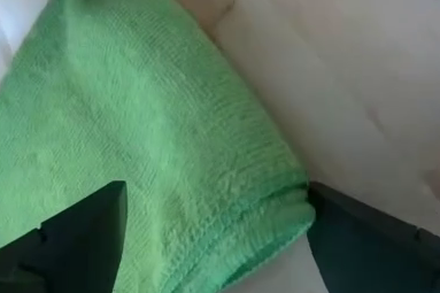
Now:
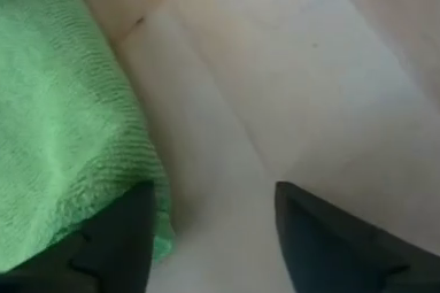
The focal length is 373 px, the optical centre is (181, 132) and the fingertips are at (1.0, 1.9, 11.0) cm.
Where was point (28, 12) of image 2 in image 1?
[117, 14]
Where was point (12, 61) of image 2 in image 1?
[106, 65]
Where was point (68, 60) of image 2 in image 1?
[164, 53]
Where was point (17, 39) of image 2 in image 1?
[111, 43]
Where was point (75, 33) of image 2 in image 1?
[167, 26]
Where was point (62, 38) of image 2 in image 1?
[155, 33]
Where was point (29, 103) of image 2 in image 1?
[127, 103]
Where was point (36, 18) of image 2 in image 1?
[126, 19]
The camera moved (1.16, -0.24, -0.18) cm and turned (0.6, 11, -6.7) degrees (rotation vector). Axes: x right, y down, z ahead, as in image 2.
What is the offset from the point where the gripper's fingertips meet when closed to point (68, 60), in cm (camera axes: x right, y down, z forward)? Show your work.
Match in image 1: (164, 53)
Lens distortion: small
Without the rotation = (164, 53) rotated by (-0.6, -11, 6.7) degrees = (100, 49)
Shift in x = 100 - 68 = 32 px
Pixels from centre = 100 - 181 = -81 px
Depth = (focal length * move right - pixels from centre * move ahead) / shift = (373 * 1.16 - (-81) * (-0.18)) / 32 = (432.68 - 14.58) / 32 = 418.1 / 32 = 13.1 cm
Right of the camera = (x - centre x) * depth / focal length = (68 - 181) * 13.1 / 373 = -4.0 cm
Down from the camera = (y - centre y) * depth / focal length = (60 - 132) * 13.1 / 373 = -2.5 cm
From the fingertips = (right, down, depth) - fingertips = (-4.0, -2.5, 13.1) - (1.0, 1.9, 11.0) = (-5.0, -4.4, 2.1) cm
Between the fingers? no
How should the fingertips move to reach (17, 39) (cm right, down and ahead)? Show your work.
Match in image 1: (111, 43)
Lens distortion: small
Without the rotation = (111, 43) rotated by (-0.6, -11, 6.7) degrees = (45, 30)
Shift in x = 45 - 17 = 28 px
Pixels from centre = 45 - 181 = -136 px
Depth = (focal length * move right - pixels from centre * move ahead) / shift = (373 * 1.16 - (-136) * (-0.18)) / 28 = (432.68 - 24.48) / 28 = 408.2 / 28 = 14.6 cm
Right of the camera = (x - centre x) * depth / focal length = (17 - 181) * 14.6 / 373 = -6.4 cm
Down from the camera = (y - centre y) * depth / focal length = (39 - 132) * 14.6 / 373 = -3.6 cm
From the fingertips = (right, down, depth) - fingertips = (-6.4, -3.6, 14.6) - (1.0, 1.9, 11.0) = (-7.4, -5.5, 3.6) cm
Between the fingers? no
